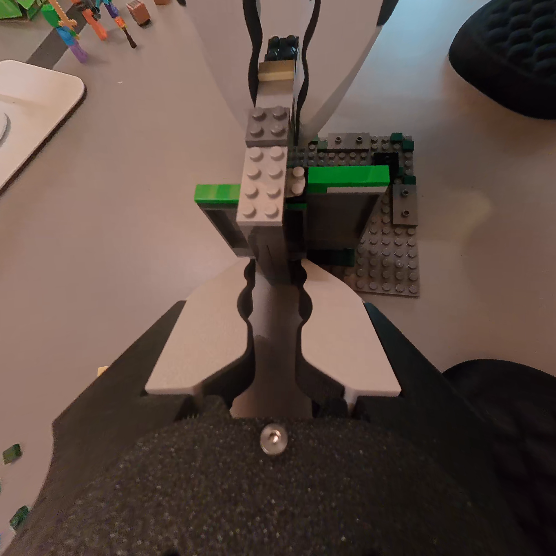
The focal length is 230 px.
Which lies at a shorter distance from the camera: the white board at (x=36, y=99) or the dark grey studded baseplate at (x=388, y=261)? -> dark grey studded baseplate
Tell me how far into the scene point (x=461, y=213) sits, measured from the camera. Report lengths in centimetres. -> 16.2
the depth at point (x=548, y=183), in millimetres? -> 161
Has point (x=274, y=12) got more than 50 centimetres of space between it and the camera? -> no
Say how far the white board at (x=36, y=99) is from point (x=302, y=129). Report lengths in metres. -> 0.335
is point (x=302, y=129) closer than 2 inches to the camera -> no
